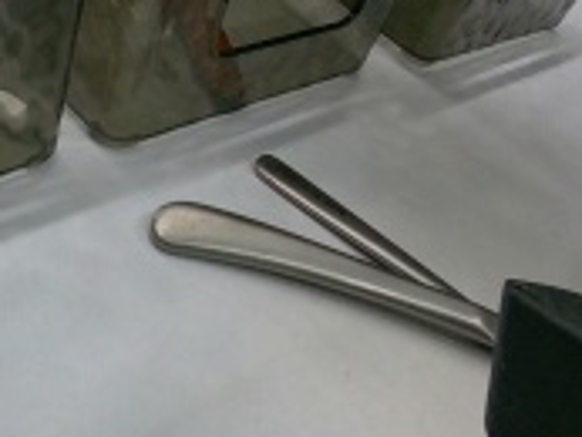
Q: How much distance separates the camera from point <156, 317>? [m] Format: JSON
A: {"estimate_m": 0.207}
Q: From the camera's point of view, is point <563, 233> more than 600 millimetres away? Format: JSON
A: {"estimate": false}
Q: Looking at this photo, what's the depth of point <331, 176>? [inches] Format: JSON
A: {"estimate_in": 11.3}
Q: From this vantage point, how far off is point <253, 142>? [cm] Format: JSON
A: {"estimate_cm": 28.4}
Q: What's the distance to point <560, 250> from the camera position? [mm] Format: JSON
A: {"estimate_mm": 306}
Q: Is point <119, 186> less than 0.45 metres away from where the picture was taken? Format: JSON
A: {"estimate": true}
